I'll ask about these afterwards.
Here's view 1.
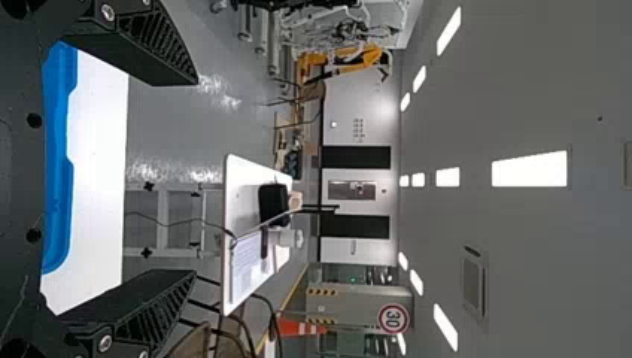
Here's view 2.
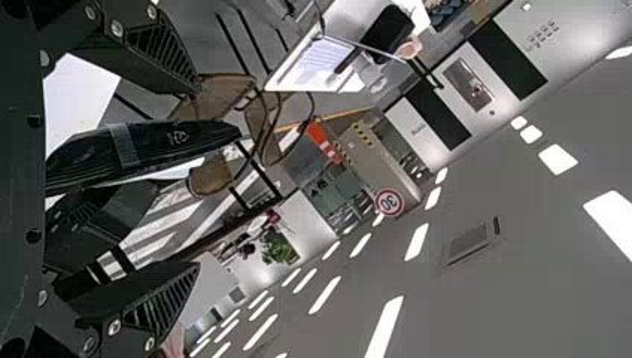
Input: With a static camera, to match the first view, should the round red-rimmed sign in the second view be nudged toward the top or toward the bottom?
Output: Toward the bottom.
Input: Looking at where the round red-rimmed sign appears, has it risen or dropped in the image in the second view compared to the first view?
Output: Risen.
